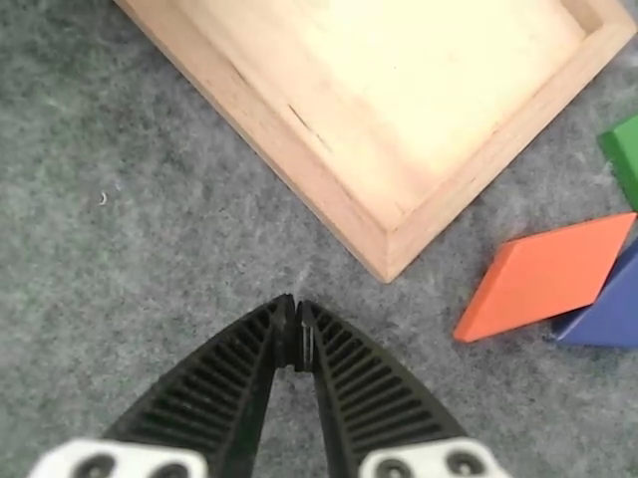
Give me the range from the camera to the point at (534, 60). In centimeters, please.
15.3 cm
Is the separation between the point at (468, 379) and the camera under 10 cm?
no
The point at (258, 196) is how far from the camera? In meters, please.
0.137 m
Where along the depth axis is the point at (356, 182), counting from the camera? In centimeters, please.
14.1 cm
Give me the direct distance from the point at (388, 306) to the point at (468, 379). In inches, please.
1.4 in
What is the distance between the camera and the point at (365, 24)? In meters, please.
0.144 m
